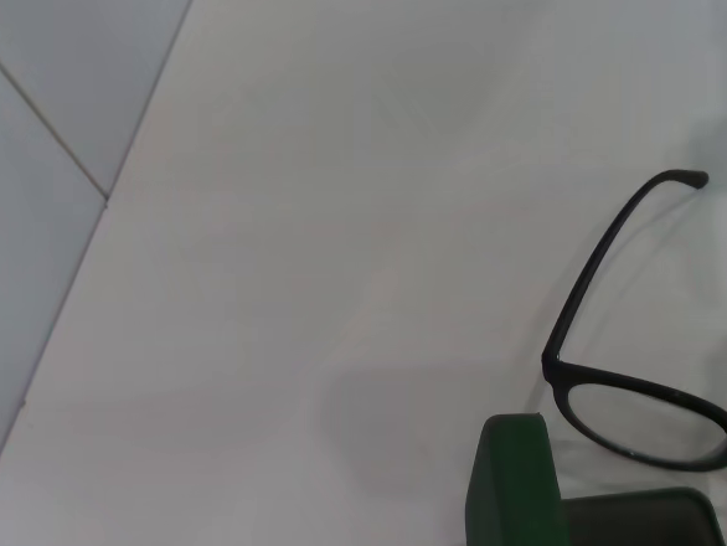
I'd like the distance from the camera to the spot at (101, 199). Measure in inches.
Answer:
17.1 in
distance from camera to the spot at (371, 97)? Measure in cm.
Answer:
45.8 cm
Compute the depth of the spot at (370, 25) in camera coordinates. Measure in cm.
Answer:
50.3 cm
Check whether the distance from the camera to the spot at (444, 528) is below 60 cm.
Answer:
Yes
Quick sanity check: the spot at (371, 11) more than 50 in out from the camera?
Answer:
No
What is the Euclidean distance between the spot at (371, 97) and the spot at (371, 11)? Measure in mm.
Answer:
88 mm
